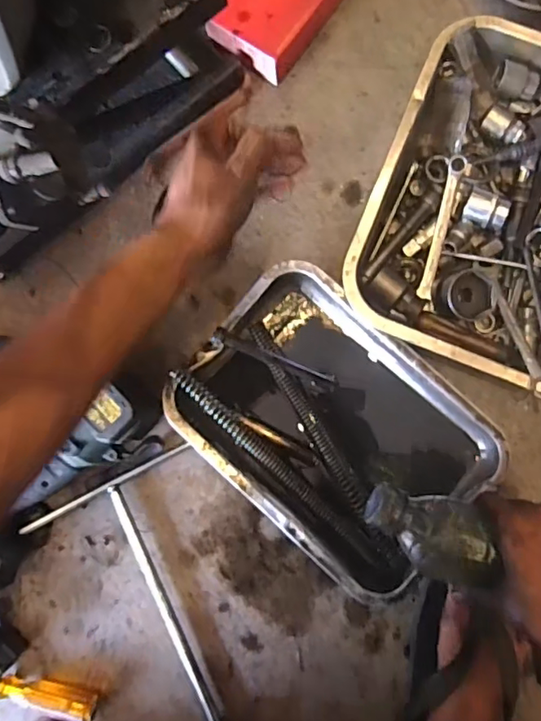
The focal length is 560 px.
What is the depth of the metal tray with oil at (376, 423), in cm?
56.0
